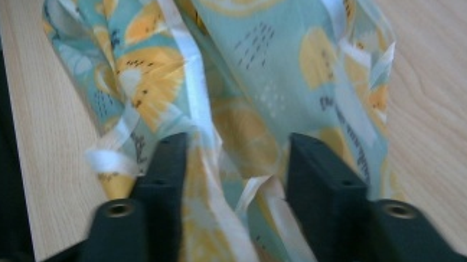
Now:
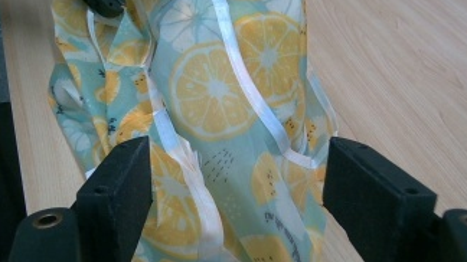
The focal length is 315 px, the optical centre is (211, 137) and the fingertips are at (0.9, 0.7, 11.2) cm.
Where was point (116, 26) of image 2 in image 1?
out of view
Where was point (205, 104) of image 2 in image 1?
out of view
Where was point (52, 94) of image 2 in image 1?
[46, 16]
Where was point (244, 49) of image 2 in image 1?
out of view
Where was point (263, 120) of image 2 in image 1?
out of view
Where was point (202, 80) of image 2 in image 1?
out of view
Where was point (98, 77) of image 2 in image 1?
out of view
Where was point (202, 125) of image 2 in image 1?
out of view
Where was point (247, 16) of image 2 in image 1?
out of view
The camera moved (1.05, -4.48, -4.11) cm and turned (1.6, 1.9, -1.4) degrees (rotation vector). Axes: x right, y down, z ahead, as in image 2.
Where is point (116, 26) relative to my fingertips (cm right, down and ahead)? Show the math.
In image 1: out of view, so can't triangulate
Depth ~ 26.8 cm
Right of the camera ~ -8.2 cm
Down from the camera ~ -9.6 cm
From the fingertips = (right, down, depth) - fingertips = (-8.2, -9.6, 26.8) - (0.9, 0.7, 11.2) = (-9.1, -10.3, 15.6) cm
Between the fingers? no
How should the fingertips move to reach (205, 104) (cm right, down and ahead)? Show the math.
In image 1: out of view, so can't triangulate
Depth ~ 15.8 cm
Right of the camera = (x - centre x) * depth / focal length = (205 - 211) * 15.8 / 315 = -0.3 cm
Down from the camera = (y - centre y) * depth / focal length = (104 - 137) * 15.8 / 315 = -1.7 cm
From the fingertips = (right, down, depth) - fingertips = (-0.3, -1.7, 15.8) - (0.9, 0.7, 11.2) = (-1.2, -2.4, 4.6) cm
Between the fingers? no
